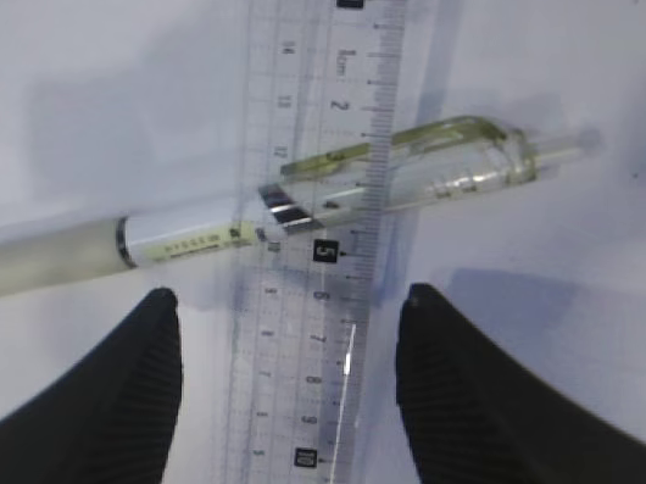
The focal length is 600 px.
Input: how far left-right is the ruler relative to the hand
Output: right: 9 millimeters
Input: Looking through the wrist camera, do I go up or down to face the ruler head-on?
Output: up
Input: Is the ruler beyond where the jaws end up after a 45 millimeters advance along their pointing direction?
Output: no
